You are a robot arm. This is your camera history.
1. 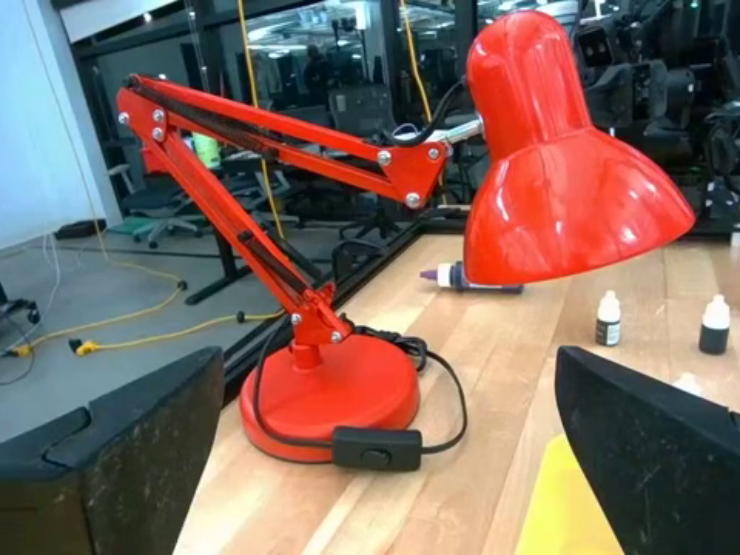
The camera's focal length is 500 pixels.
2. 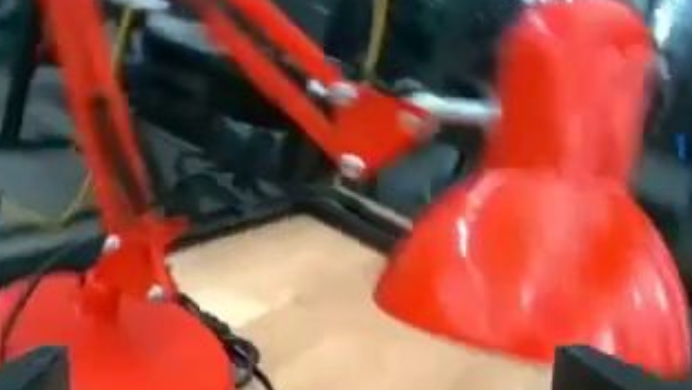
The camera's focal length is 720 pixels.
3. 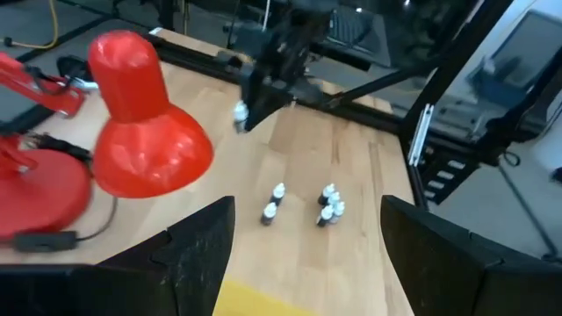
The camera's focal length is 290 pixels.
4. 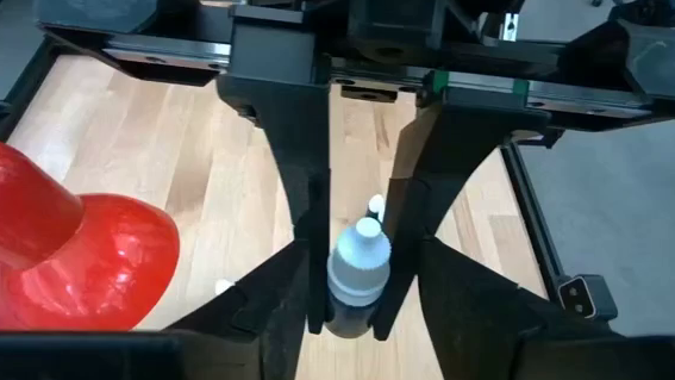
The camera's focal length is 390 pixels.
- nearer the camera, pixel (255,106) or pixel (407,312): pixel (255,106)
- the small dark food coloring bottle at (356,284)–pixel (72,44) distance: 0.106 metres
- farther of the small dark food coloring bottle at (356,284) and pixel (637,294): pixel (637,294)
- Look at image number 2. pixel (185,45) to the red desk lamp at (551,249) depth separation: 1.836 metres
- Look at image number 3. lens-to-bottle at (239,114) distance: 0.418 metres
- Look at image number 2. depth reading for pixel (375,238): 0.812 metres
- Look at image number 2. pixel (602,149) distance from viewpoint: 0.286 metres
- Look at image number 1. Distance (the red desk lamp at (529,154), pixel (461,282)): 0.338 metres
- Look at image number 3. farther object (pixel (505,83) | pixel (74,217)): pixel (505,83)
